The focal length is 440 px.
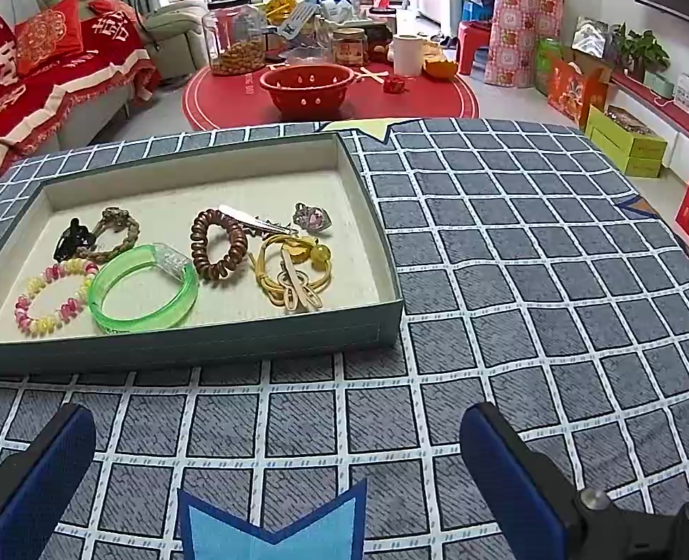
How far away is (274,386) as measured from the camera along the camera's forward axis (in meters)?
0.224

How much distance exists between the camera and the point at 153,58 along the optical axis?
2049mm

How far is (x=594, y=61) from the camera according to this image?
5.992ft

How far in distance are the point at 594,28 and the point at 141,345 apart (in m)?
2.801

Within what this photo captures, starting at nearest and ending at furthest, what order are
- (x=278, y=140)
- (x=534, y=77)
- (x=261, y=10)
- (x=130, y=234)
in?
(x=130, y=234) < (x=278, y=140) < (x=261, y=10) < (x=534, y=77)

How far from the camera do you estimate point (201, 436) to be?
0.199 m

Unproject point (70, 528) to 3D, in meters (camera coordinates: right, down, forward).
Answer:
(-0.128, 0.122, 0.153)

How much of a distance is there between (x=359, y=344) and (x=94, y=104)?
5.883ft

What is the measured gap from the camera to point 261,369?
233 mm

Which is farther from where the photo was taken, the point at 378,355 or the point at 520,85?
the point at 520,85

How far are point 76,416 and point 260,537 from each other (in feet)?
0.379

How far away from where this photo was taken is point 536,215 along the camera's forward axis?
34.1 cm

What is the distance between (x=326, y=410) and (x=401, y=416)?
3.8 centimetres

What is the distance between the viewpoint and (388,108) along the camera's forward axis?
820 mm

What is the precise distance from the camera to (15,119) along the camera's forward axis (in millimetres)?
1005

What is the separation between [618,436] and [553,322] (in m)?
0.085

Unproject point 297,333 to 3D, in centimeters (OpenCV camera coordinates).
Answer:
(-2.4, 2.8, 22.2)

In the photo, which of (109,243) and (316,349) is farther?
(109,243)

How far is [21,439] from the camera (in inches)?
7.29

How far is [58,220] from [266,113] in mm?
566

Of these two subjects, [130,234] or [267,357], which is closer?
[267,357]

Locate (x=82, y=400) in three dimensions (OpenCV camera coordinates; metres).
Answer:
(-0.148, 0.070, 0.209)

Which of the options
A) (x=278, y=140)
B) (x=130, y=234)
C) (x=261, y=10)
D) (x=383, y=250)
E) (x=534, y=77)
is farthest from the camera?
(x=534, y=77)
